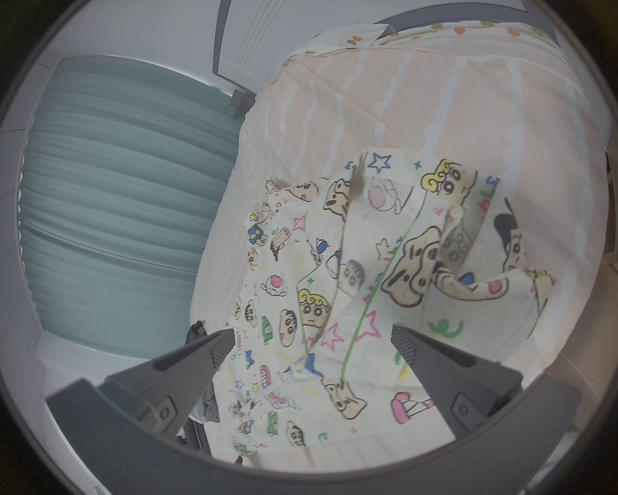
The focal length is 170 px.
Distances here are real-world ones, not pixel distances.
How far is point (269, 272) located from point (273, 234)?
0.066 m

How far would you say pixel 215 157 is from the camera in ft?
4.065

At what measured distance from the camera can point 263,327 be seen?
262 millimetres

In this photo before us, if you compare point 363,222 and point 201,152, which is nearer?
point 363,222

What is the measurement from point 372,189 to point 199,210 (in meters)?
1.620

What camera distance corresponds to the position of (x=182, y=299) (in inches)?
60.20

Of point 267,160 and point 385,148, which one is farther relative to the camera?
point 267,160

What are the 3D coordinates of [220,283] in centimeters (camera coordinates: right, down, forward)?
(-32.8, 13.5, 57.3)

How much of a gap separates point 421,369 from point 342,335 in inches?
2.95

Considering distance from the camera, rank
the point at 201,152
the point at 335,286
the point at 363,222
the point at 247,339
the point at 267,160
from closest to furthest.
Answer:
the point at 363,222
the point at 335,286
the point at 247,339
the point at 267,160
the point at 201,152

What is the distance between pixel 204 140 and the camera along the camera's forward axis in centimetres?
112.7

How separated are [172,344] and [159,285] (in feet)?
3.145

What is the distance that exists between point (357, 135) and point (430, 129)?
0.090m

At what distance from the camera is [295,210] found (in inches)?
9.34

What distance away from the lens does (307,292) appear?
0.190 m

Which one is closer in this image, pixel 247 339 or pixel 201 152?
pixel 247 339

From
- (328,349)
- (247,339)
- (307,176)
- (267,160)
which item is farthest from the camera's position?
(267,160)

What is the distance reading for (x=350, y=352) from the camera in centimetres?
11.9

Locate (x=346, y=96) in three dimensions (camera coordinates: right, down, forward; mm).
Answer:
(55, -218, 188)

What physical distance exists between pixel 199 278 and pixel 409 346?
4.793 ft

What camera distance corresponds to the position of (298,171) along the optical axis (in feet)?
0.914

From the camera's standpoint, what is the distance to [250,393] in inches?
10.07

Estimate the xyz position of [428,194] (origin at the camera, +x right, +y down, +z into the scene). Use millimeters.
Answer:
(101, -45, 119)
